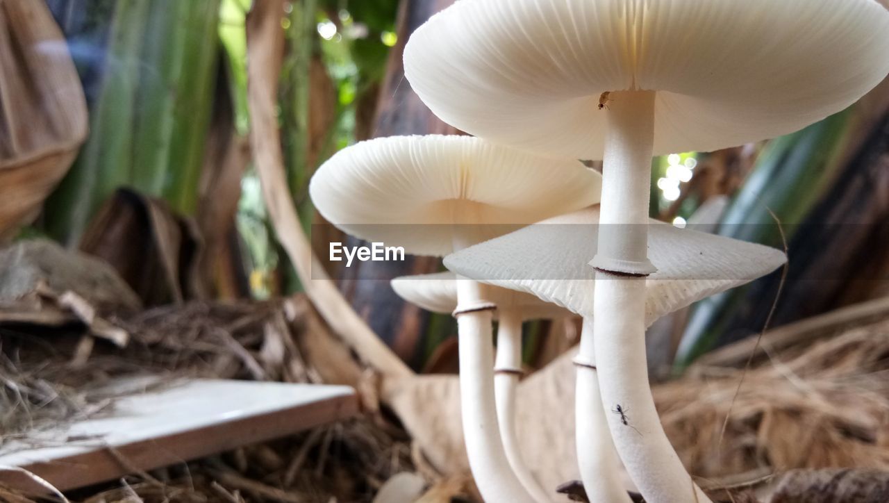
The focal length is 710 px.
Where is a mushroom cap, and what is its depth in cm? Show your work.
Location: (575, 247)
Edges: (444, 260), (778, 266)
Apparent span = √((778 − 444)² + (266 − 260)²) = 334 px
Physical span ≈ 6.4 cm
Depth = focal length × physical span / apparent span = 710 × 6.4 / 334 = 13.6 cm
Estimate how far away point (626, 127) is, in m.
0.131
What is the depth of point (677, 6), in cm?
10.4
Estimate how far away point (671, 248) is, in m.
0.138
